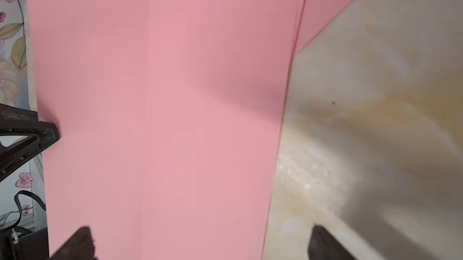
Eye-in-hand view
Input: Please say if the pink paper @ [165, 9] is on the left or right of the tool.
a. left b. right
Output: a
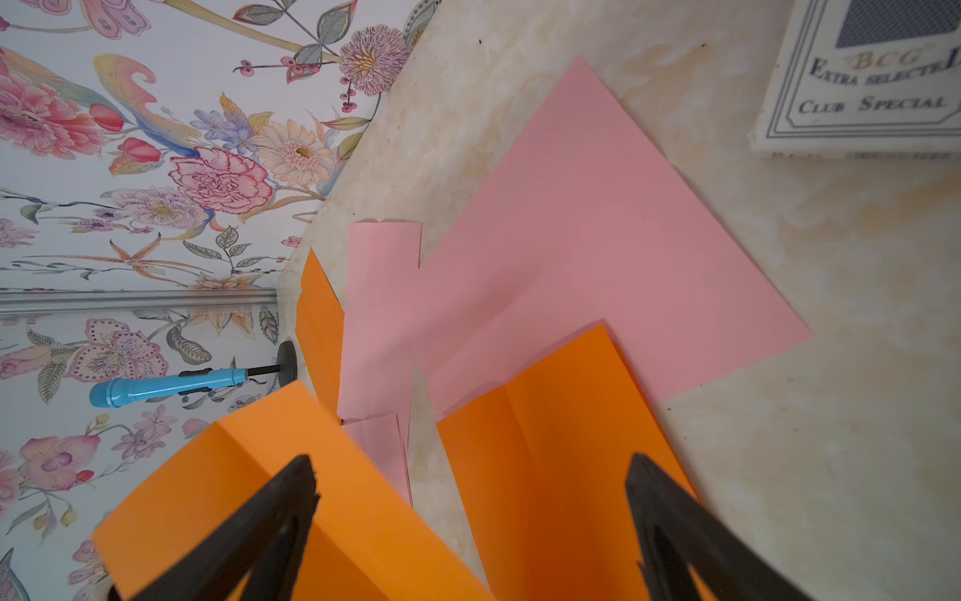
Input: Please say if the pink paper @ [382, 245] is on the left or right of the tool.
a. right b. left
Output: b
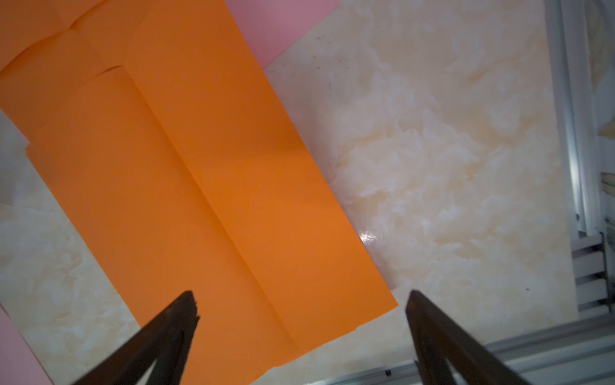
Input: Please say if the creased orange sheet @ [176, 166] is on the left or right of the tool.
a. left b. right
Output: a
